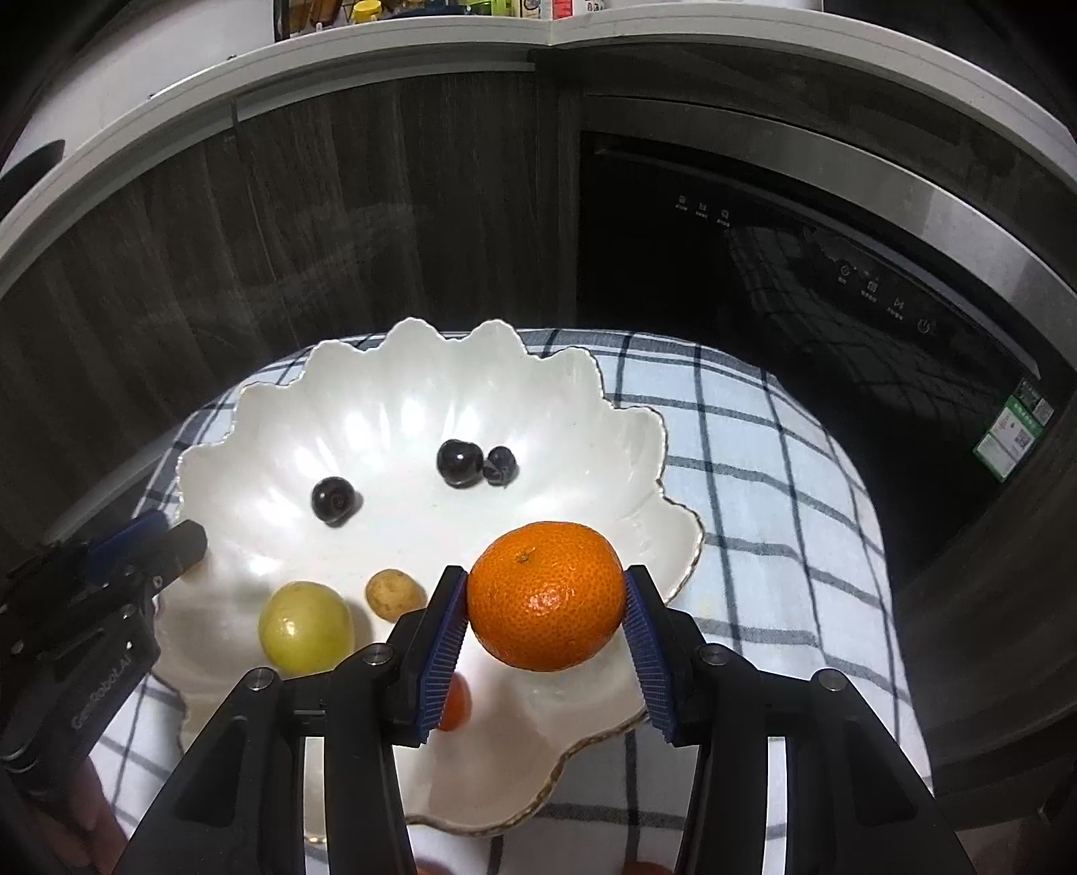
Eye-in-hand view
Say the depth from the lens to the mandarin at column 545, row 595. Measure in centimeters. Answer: About 9.8 centimeters.
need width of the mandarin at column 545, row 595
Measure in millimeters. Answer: About 43 millimeters.
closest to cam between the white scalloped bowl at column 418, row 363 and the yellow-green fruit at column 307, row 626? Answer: The yellow-green fruit.
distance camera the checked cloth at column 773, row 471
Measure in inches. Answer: About 9.7 inches.
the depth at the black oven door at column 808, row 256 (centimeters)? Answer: About 28.2 centimeters.
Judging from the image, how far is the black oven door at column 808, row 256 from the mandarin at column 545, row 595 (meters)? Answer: About 0.370 meters.
